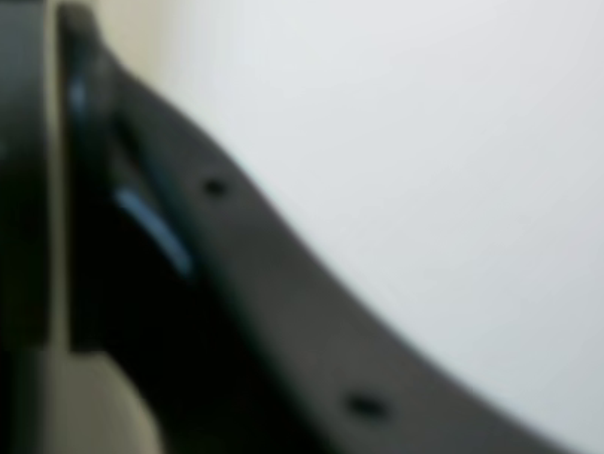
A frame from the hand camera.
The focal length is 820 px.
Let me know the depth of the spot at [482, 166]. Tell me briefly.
The scene depth at the spot at [482, 166] is 124mm.
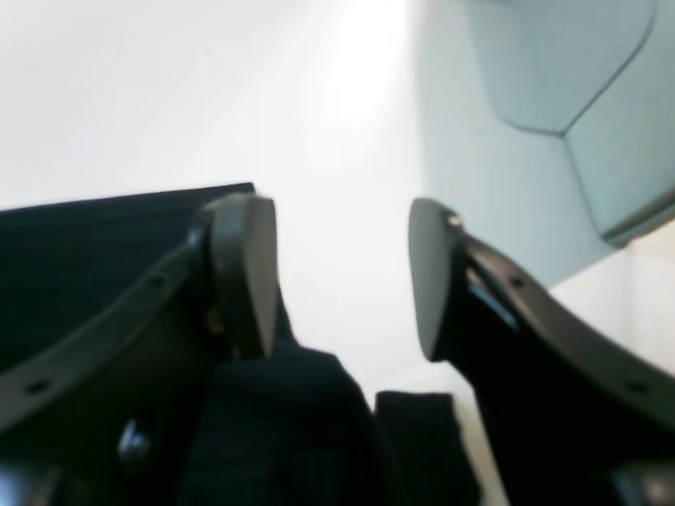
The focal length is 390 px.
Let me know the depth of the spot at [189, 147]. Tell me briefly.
The scene depth at the spot at [189, 147] is 246mm.
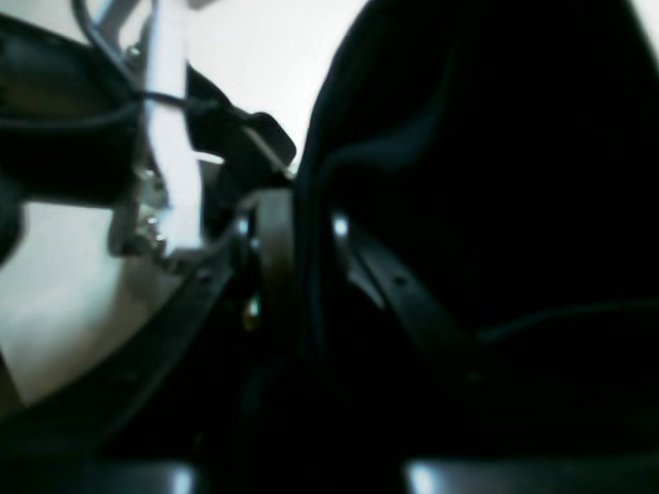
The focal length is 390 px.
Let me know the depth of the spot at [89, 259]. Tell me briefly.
The scene depth at the spot at [89, 259] is 209mm.
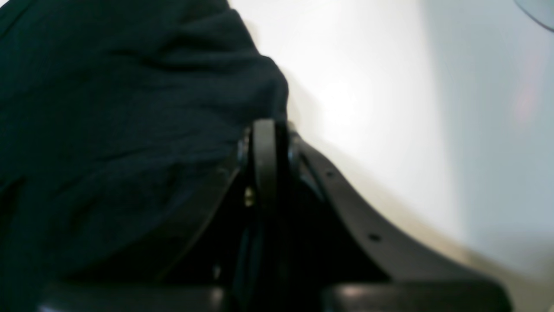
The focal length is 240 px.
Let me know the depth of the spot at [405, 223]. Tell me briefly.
The scene depth at the spot at [405, 223] is 107mm.
